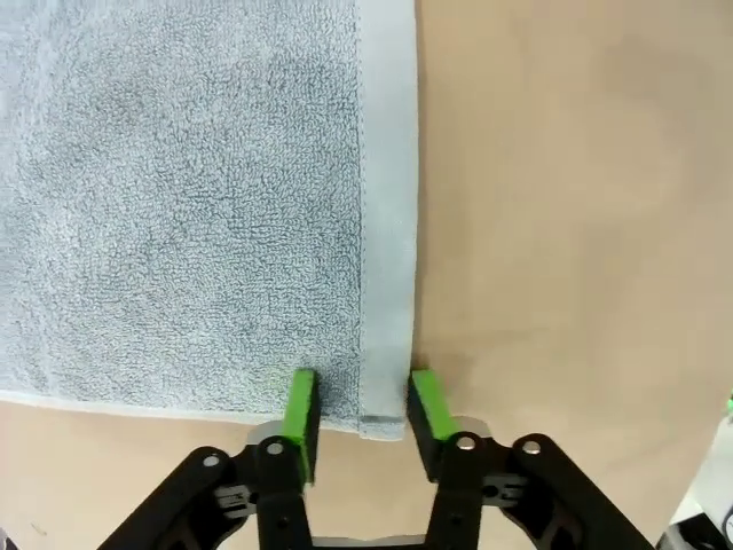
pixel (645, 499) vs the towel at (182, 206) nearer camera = towel at (182, 206)
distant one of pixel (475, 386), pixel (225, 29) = pixel (475, 386)
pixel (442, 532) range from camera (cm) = 7.5
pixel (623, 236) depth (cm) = 12.9
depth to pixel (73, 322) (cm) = 15.2
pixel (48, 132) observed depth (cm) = 12.3
